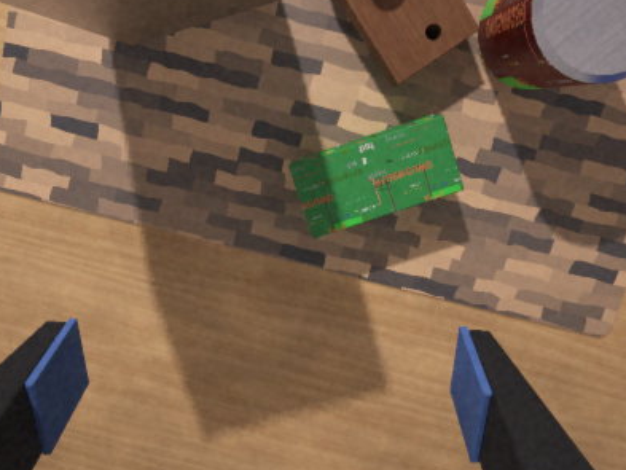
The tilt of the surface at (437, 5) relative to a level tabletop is 0 degrees.
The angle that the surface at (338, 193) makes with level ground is 0 degrees.
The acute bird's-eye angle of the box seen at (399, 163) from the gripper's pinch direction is 20 degrees.
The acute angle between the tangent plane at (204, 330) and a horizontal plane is 0 degrees.
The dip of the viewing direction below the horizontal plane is 78 degrees.
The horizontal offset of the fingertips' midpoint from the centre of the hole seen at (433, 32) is 13 cm.
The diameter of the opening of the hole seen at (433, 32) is 1 cm.
